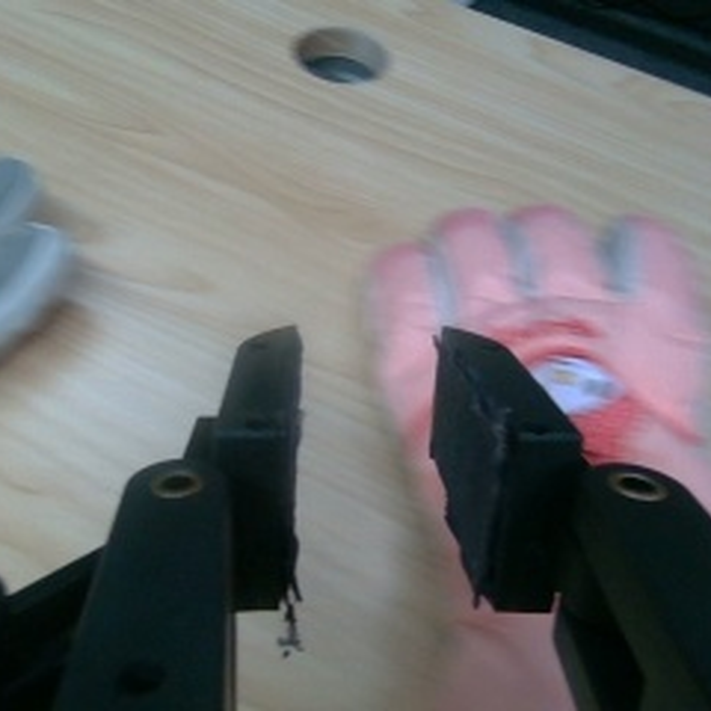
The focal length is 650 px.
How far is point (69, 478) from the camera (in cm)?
19.8
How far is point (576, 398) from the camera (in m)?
0.173
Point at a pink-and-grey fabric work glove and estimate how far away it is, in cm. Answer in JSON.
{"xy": [582, 300], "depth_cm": 19.5}
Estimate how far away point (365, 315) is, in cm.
24.3
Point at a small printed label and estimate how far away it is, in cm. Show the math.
Pixel: (582, 389)
Endpoints: (553, 359), (601, 407)
Size in pixels = sqrt((601 - 553)**2 + (407 - 359)**2) = 68 px
Physical size ~ 1.8 cm
Depth = focal length * physical size / size in pixels = 650 * 1.8 / 68 = 17.2 cm
